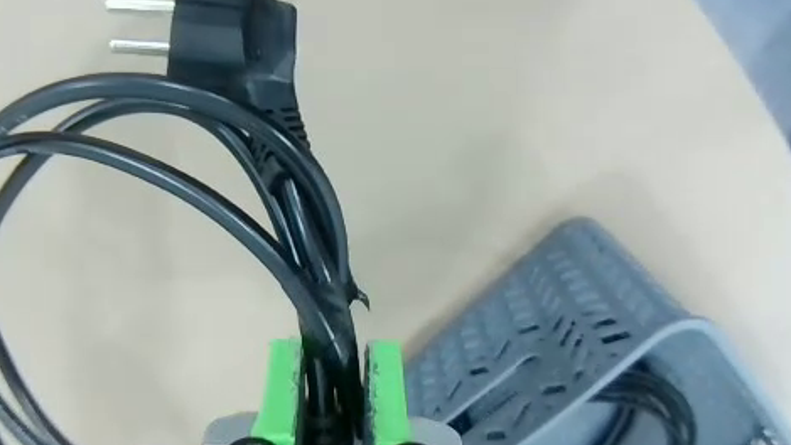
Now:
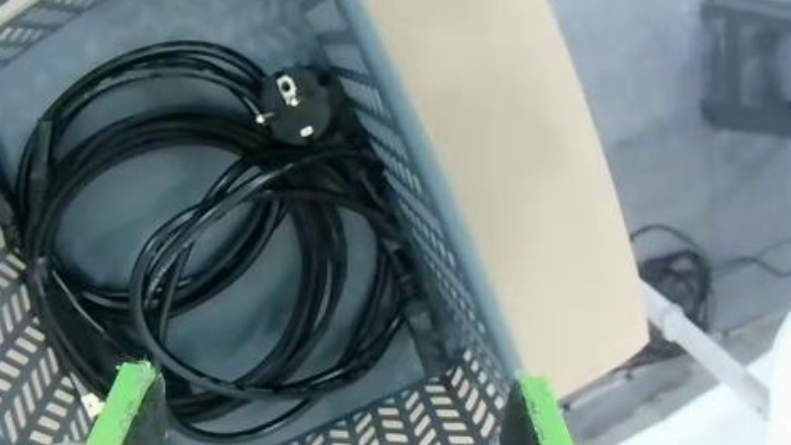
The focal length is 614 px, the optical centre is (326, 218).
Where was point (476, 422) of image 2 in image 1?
out of view
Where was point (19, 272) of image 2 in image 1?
out of view
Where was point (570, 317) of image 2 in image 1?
out of view
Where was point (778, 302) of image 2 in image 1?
out of view
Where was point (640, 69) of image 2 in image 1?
out of view
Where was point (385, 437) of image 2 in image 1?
out of view
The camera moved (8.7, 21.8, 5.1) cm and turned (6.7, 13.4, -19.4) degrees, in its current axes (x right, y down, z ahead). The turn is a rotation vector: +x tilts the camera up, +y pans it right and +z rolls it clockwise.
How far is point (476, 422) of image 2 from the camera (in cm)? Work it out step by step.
Match in image 1: out of view, so can't triangulate
Estimated depth ≈ 31.2 cm
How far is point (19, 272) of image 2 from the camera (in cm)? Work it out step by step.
Match in image 1: out of view, so can't triangulate
Estimated depth ≈ 31.2 cm
